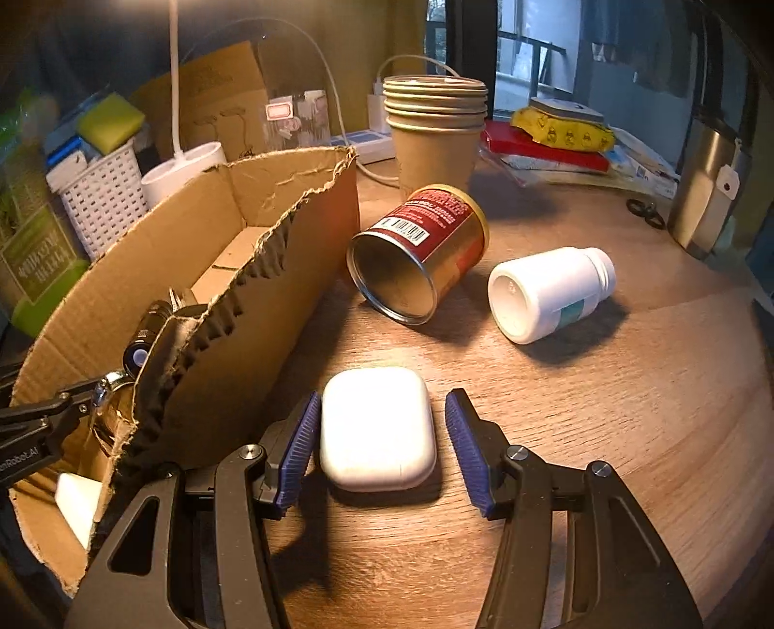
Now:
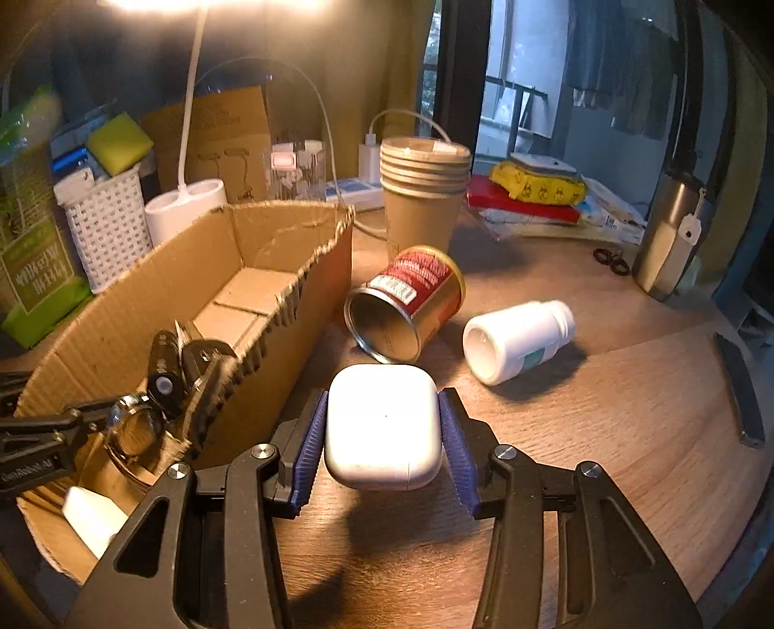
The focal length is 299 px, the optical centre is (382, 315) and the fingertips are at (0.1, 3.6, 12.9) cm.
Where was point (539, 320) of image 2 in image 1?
[576, 267]
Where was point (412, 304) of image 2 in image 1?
[424, 246]
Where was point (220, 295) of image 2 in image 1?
[220, 258]
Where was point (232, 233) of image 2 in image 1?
[230, 192]
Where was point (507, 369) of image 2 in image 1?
[541, 325]
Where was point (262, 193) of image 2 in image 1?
[262, 148]
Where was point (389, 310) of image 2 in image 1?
[398, 256]
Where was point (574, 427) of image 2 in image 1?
[616, 398]
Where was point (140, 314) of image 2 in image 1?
[131, 286]
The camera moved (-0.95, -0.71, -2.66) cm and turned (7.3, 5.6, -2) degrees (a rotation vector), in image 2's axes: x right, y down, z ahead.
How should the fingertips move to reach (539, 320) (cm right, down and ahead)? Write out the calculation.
In image 1: (576, 267)
Lens distortion: too large to triangulate
Estimated depth ≈ 16.5 cm
Right of the camera ≈ 9.6 cm
Down from the camera ≈ 0.3 cm
From the fingertips = (right, down, depth) - fingertips = (9.6, 0.3, 16.5) - (0.1, 3.6, 12.9) = (9.5, -3.3, 3.6) cm
Between the fingers? no
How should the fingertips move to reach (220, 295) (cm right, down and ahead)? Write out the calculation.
In image 1: (220, 258)
Lens distortion: noticeable, but triangulation still works here
Without the rotation = (220, 258) rotated by (-7.3, -5.6, 2) degrees = (185, 288)
Parallax in x = 185 - 220 = -35 px
Pixels from centre = 185 - 382 = -197 px
Depth = (focal length · move right - pixels from centre · move ahead) / parallax = (299 · (-0.95) - (-197) · (-2.66)) / (-35) = (-284.05 - 524.02) / (-35) = -808.07 / (-35) = 23.1 cm
Right of the camera ≈ -14.0 cm
Down from the camera ≈ -1.7 cm
From the fingertips = (right, down, depth) - fingertips = (-14.0, -1.7, 23.1) - (0.1, 3.6, 12.9) = (-14.1, -5.3, 10.2) cm
Between the fingers? no
